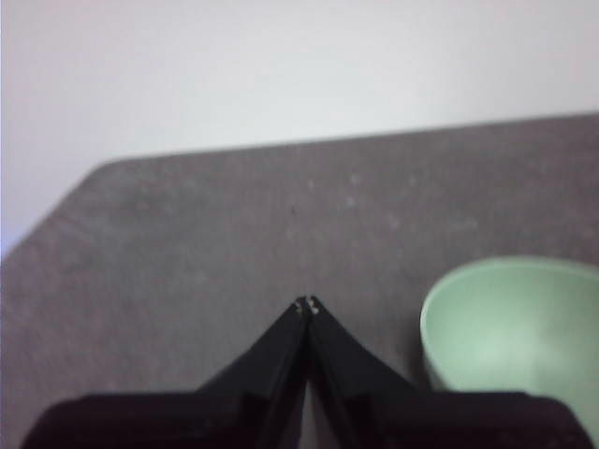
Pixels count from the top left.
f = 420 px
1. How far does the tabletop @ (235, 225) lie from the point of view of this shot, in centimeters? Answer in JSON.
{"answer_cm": 53.7}
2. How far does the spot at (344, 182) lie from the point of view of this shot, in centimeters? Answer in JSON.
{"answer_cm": 62.4}
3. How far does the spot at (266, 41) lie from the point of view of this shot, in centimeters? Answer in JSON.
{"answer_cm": 71.5}
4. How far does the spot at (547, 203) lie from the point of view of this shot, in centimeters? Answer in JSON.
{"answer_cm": 52.1}
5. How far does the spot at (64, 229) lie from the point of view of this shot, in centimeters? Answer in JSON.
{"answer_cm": 56.8}
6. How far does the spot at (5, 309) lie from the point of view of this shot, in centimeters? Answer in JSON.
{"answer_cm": 42.5}
